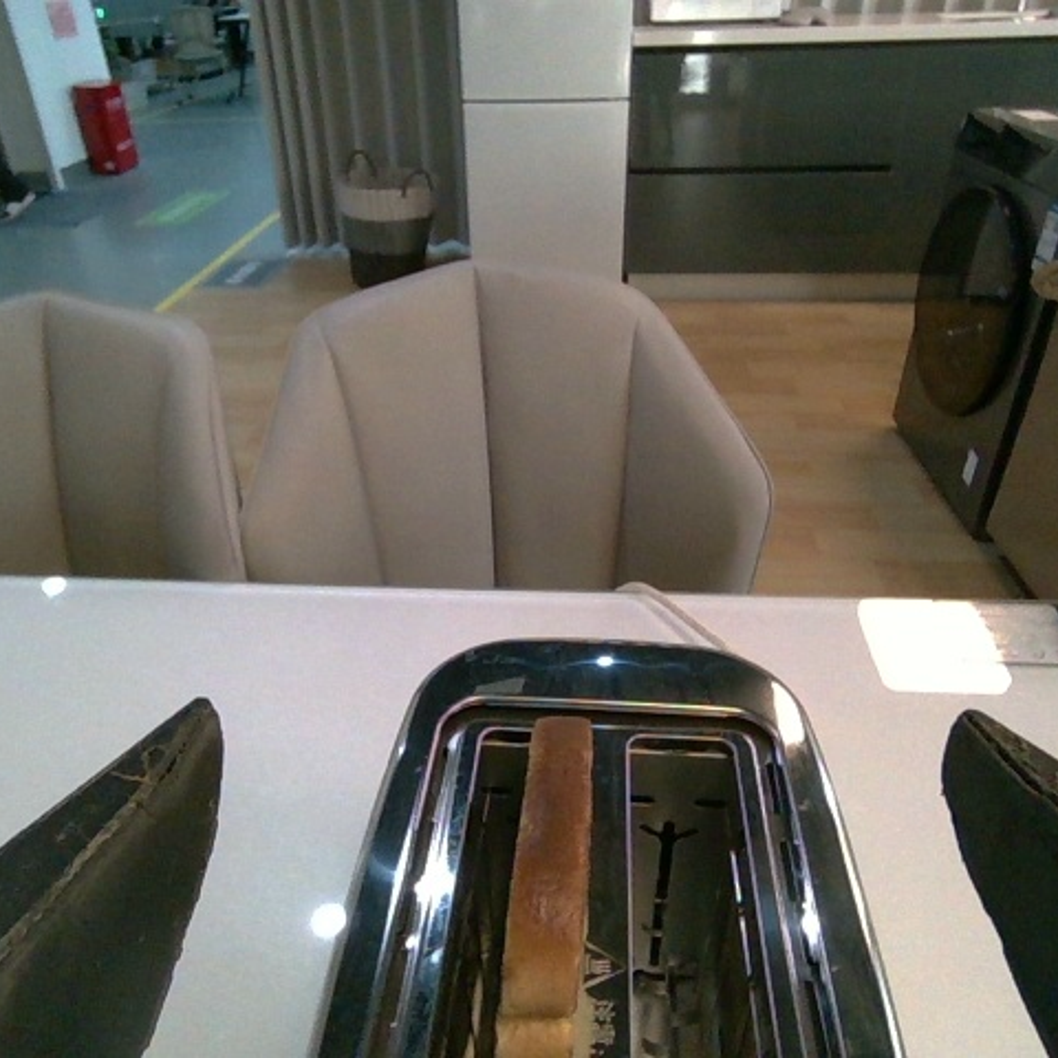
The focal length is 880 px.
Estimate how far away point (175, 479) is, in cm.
78.0
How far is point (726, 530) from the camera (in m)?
0.83
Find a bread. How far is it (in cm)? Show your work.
Location: (547, 873)
Endpoints: (512, 884), (587, 892)
Apparent size = √((587 − 512)² + (892 − 884)²) = 75 px
Real size ≈ 1.8 cm
Distance = focal length × real size ÷ apparent size = 880 × 1.8 ÷ 75 = 21.1 cm
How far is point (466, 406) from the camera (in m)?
0.86
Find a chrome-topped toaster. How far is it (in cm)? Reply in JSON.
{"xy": [605, 686], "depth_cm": 32.4}
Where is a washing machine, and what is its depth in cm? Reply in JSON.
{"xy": [1039, 311], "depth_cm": 172.3}
